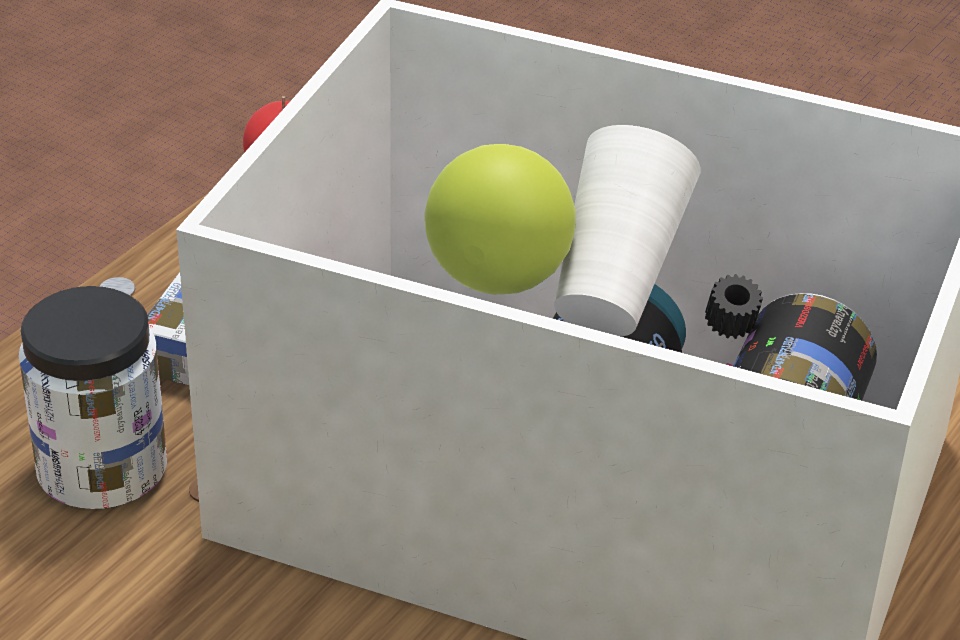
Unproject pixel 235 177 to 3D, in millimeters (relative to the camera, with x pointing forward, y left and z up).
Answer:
(1080, 129, 75)

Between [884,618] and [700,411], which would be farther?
[884,618]

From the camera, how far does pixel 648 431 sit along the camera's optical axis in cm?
100.0

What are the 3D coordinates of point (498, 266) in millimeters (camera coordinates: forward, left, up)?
(1072, -10, 28)

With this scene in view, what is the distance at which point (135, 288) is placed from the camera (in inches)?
53.69

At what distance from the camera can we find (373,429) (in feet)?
3.52

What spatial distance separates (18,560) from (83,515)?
4.9 centimetres

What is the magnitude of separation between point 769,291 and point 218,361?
1.158 feet

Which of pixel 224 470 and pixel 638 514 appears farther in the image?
pixel 224 470

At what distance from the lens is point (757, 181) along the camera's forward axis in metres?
1.20

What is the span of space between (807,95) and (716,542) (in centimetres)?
28.1

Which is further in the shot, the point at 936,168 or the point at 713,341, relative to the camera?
the point at 713,341

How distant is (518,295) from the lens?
131.8 cm

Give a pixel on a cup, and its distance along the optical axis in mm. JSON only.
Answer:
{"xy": [623, 225], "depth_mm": 1095}

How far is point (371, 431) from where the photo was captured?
3.523 feet

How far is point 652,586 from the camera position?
106.2cm

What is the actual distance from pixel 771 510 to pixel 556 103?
327 millimetres

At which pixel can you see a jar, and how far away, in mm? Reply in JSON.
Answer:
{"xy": [93, 397], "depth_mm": 1137}

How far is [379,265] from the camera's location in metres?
1.32
